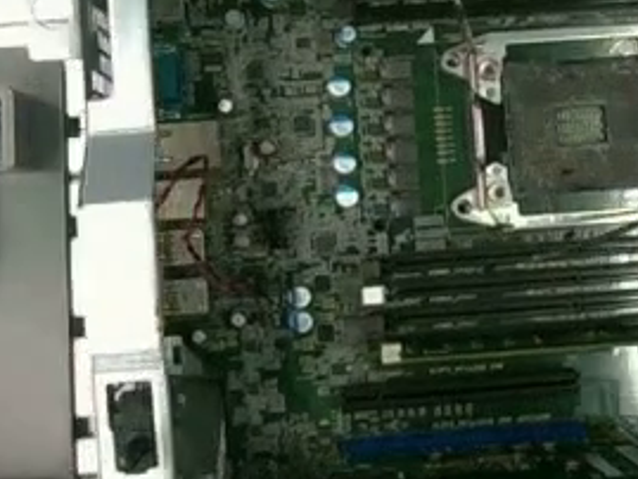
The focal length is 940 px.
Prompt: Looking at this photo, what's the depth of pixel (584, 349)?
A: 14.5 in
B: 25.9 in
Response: A: 14.5 in

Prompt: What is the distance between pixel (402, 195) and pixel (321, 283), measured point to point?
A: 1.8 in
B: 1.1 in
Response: A: 1.8 in

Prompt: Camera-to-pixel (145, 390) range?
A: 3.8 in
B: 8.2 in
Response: B: 8.2 in

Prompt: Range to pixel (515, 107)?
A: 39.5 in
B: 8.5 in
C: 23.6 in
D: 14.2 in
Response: D: 14.2 in

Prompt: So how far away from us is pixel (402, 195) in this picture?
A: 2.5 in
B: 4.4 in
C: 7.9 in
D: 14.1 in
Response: D: 14.1 in

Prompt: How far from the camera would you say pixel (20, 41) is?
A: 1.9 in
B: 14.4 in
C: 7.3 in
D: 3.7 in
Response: B: 14.4 in

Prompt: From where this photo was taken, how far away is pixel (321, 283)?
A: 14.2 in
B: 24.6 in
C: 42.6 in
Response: A: 14.2 in

